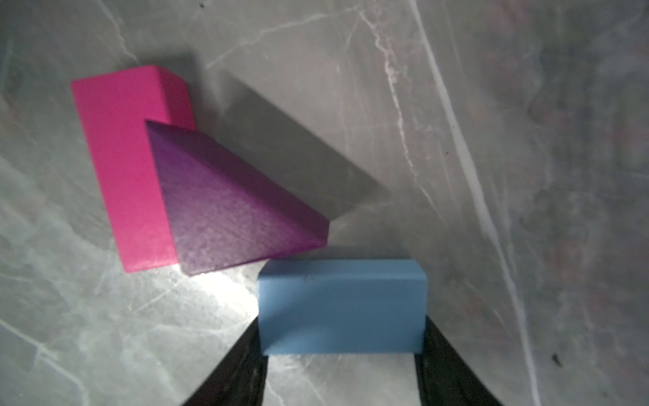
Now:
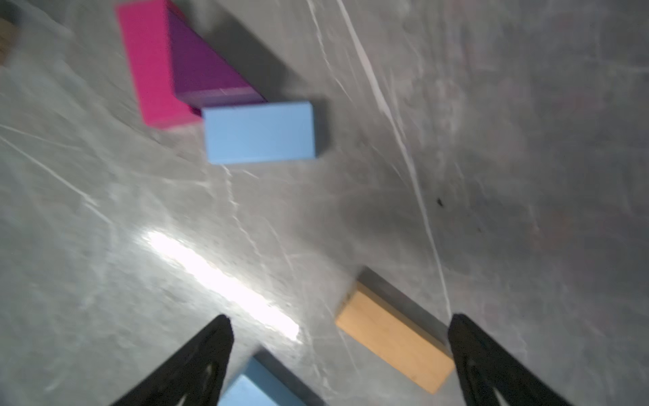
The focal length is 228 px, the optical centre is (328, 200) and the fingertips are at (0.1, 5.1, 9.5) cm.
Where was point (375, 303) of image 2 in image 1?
out of view
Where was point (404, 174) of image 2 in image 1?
[510, 322]
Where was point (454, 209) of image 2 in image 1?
[574, 368]
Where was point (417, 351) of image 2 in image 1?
out of view
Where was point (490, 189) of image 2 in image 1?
[627, 343]
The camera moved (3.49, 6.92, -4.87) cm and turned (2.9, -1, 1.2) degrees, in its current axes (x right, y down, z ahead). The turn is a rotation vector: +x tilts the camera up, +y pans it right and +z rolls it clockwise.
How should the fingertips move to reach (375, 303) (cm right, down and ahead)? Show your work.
Match in image 1: out of view, so can't triangulate
Depth by eye ≈ 13.7 cm
Right of the camera ≈ 2.8 cm
Down from the camera ≈ 5.8 cm
From the fingertips = (right, down, depth) − fingertips = (2.8, 5.8, 13.7) − (0.1, 5.1, 9.5) = (2.7, 0.7, 4.2) cm
Between the fingers? no
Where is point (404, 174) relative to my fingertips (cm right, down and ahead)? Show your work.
Match in image 1: (510, 322)
Lens distortion: small
With the camera's turn undone = (510, 322) rotated by (-2.9, 1, -1.2) degrees = (525, 335)
Shift in y = 335 − 174 = 161 px
Pixels from centre = 335 − 200 = 135 px
Depth = (focal length × move down − pixels from centre × move ahead) ÷ shift = (228 × 6.92 − 135 × (-4.87)) ÷ 161 = (1577.76 − (-657.45)) ÷ 161 = 2235.21 ÷ 161 = 13.9 cm
Right of the camera = (x − centre x) × depth ÷ focal length = (404 − 328) × 13.9 ÷ 228 = 4.6 cm
Down from the camera = (y − centre y) × depth ÷ focal length = (174 − 200) × 13.9 ÷ 228 = -1.6 cm
From the fingertips = (right, down, depth) − fingertips = (4.6, -1.6, 13.9) − (0.1, 5.1, 9.5) = (4.5, -6.7, 4.4) cm
Between the fingers? no
